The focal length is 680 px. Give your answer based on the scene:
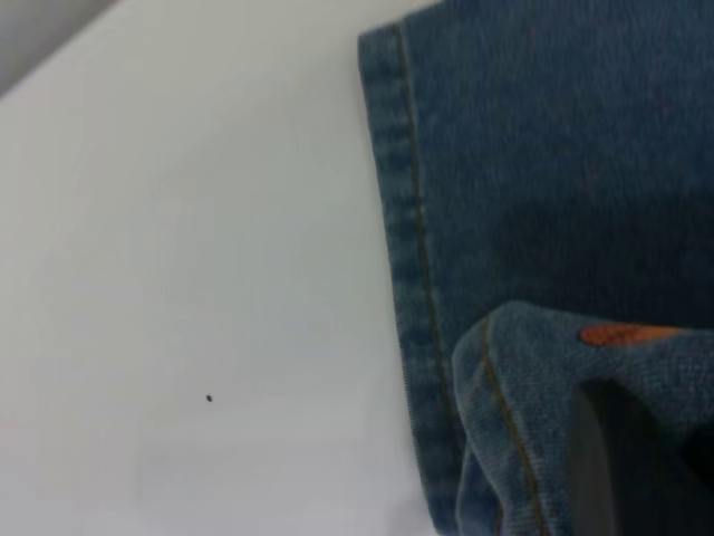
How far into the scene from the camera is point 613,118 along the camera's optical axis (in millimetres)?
203

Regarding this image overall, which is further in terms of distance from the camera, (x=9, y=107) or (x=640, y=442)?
(x=9, y=107)

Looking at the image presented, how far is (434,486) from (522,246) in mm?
79

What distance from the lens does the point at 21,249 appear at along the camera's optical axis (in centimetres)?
30.9

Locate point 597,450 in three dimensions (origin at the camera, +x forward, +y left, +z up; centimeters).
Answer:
(10.5, -3.5, -2.7)

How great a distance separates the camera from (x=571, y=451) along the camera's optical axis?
0.124 meters

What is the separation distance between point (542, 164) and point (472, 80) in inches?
1.47

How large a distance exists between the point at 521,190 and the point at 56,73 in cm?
22.9

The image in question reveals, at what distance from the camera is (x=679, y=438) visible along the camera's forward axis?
0.105 meters

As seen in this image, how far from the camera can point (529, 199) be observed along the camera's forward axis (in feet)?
0.682

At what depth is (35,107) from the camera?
0.317 meters

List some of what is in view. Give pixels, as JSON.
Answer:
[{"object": "hem", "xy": [489, 419]}]

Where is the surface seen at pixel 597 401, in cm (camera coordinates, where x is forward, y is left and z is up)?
(11.6, -3.9, -2.1)

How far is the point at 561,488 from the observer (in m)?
0.130

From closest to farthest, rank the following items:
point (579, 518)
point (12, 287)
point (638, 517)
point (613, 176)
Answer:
point (638, 517), point (579, 518), point (613, 176), point (12, 287)

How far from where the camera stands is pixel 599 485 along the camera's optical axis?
103 millimetres

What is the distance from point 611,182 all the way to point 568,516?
10.9cm

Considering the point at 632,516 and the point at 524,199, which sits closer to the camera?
the point at 632,516
